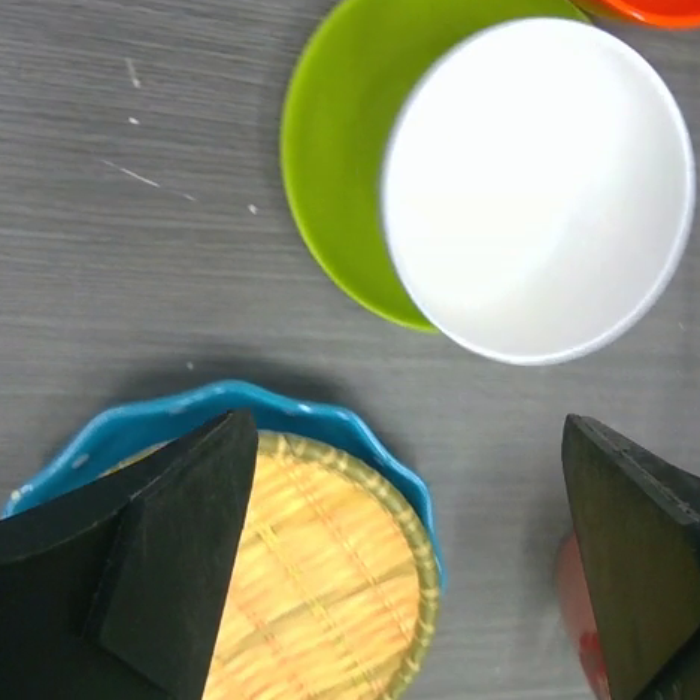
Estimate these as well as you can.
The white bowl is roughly 11.5 cm across.
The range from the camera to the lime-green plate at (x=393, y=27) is 25.6 cm.
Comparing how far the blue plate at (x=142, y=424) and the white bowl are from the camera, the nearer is the white bowl.
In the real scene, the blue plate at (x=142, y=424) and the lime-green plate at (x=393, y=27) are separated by 18.8 cm, point to point.
